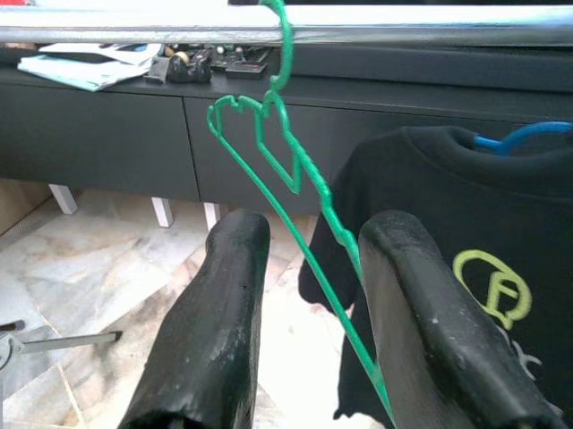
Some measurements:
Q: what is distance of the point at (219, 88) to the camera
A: It's roughly 84.1 cm from the lens.
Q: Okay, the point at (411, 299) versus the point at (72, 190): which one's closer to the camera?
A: The point at (411, 299) is closer to the camera.
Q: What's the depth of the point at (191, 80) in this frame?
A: I'd estimate 88.1 cm.
